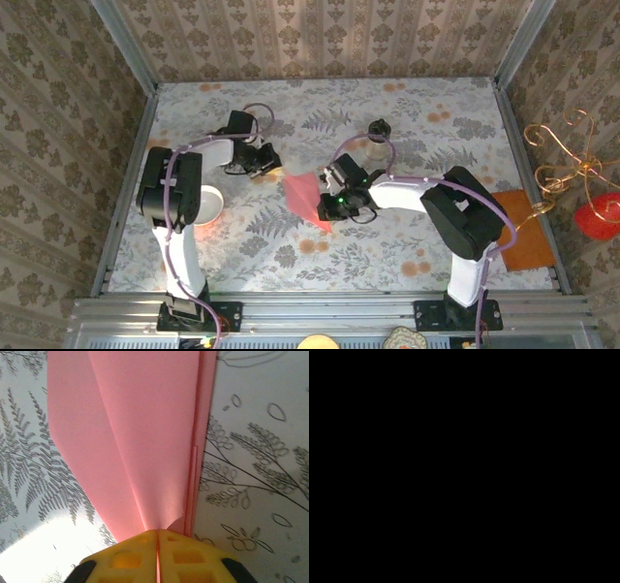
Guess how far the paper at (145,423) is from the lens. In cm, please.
about 8.2 cm
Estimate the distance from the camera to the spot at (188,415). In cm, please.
about 7.3 cm
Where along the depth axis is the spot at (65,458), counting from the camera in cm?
about 12.1 cm
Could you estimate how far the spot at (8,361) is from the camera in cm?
about 13.4 cm
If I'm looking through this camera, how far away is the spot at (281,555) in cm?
about 6.8 cm
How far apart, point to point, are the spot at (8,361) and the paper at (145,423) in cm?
about 12.7 cm
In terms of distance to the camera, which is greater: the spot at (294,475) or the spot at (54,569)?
the spot at (54,569)
